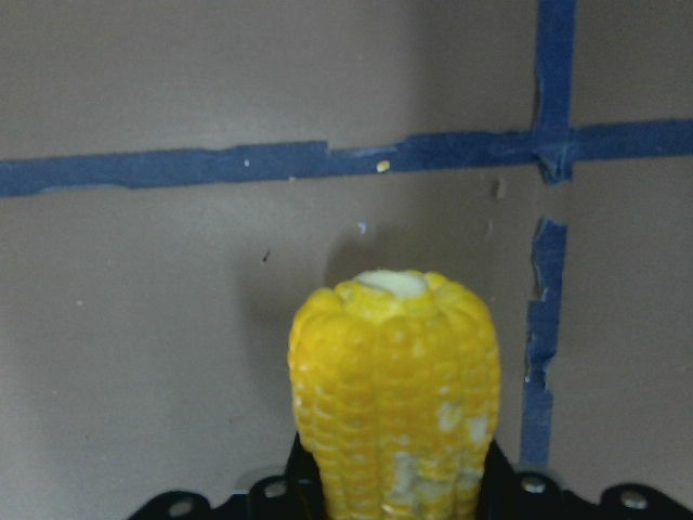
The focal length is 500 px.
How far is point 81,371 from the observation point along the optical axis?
0.618 feet

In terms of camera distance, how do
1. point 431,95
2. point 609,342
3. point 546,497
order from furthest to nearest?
1. point 609,342
2. point 431,95
3. point 546,497

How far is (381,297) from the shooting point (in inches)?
5.00

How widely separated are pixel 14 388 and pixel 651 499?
0.211m

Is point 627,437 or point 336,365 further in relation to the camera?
point 627,437

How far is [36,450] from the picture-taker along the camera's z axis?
0.199m

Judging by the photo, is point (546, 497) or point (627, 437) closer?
point (546, 497)

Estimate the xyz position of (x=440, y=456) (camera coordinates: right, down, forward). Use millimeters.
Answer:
(22, 48, 122)

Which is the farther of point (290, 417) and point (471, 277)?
point (290, 417)

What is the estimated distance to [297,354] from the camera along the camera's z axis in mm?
127

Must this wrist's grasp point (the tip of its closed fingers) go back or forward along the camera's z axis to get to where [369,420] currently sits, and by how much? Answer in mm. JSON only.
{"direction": "back", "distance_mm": 42}

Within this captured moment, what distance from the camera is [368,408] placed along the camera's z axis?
11.8 centimetres

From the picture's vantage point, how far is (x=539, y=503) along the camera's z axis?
0.105 m

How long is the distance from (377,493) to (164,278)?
106 mm

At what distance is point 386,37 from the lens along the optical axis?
158 millimetres

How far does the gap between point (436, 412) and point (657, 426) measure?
0.424 feet

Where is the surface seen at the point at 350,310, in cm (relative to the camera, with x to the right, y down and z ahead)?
(0.0, 1.3, 12.6)

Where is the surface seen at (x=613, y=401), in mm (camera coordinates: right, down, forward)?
(100, 54, 191)

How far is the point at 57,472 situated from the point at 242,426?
7.9 cm

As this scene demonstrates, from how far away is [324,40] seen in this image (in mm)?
159

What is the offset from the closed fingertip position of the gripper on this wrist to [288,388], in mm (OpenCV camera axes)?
(-36, -8, 33)

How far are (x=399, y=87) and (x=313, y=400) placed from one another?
3.99 inches

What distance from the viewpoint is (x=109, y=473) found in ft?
0.665

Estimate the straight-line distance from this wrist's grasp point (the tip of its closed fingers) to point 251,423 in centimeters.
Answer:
6.3

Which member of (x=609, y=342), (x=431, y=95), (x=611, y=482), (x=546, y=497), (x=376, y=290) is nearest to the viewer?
(x=546, y=497)

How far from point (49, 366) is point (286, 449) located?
0.315ft

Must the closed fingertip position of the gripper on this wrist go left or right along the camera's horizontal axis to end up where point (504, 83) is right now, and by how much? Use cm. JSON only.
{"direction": "right", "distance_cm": 3.7}
